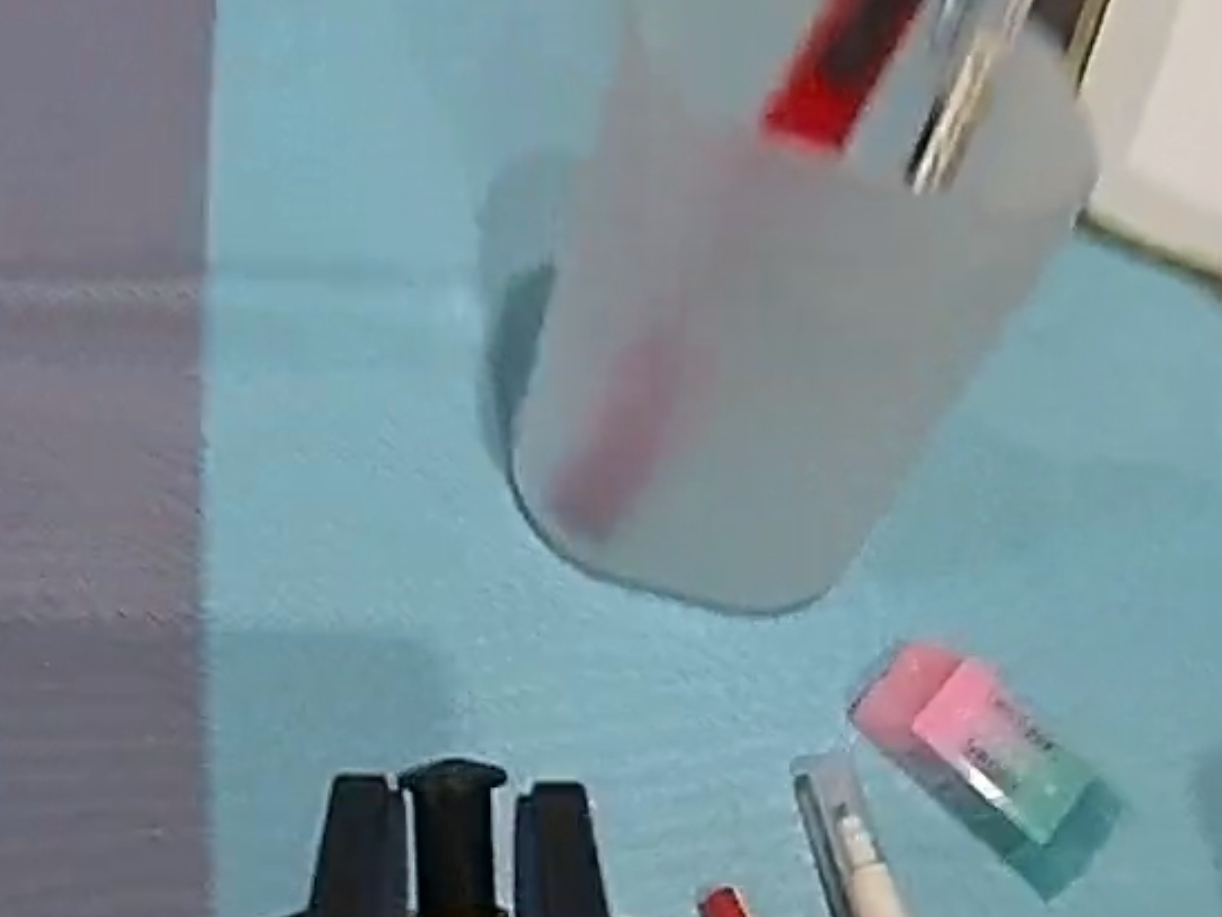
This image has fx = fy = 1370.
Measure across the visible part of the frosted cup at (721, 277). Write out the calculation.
Real size ≈ 6.4 cm
Endpoints: (566, 236), (988, 350)
Apparent size = √((988 - 566)² + (350 - 236)²) = 437 px
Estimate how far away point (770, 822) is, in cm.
20.9
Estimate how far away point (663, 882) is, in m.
0.200
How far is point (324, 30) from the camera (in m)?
0.321
